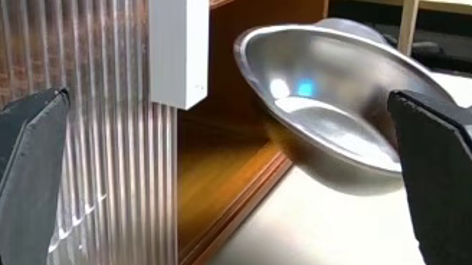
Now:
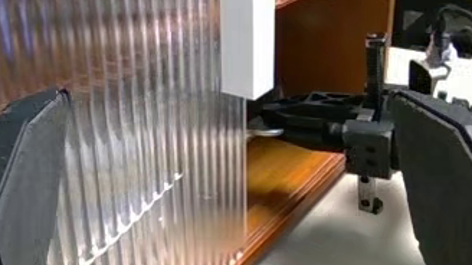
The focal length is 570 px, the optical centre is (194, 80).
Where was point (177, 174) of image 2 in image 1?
[101, 194]
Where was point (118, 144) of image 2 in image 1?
hidden
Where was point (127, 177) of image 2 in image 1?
hidden
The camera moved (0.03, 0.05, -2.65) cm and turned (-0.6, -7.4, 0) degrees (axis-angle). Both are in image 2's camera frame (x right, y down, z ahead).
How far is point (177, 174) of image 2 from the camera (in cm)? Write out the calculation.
Same point in image 1: (101, 194)
Lens distortion: small
Corrected for the turn = (101, 194) rotated by (0.6, 7.4, 0) degrees = (176, 186)
Parallax in y = 186 - 174 = 12 px
Pixels from centre = 186 - 80 = 106 px
Depth = (focal length · move down - pixels from centre · move ahead) / parallax = (570 · 0.05 - 106 · (-2.65)) / 12 = (28.5 - (-280.9)) / 12 = 309.4 / 12 = 25.8 cm
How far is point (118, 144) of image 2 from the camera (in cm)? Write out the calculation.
Same point in image 1: hidden, so can't triangulate
Estimated depth ≈ 22.5 cm
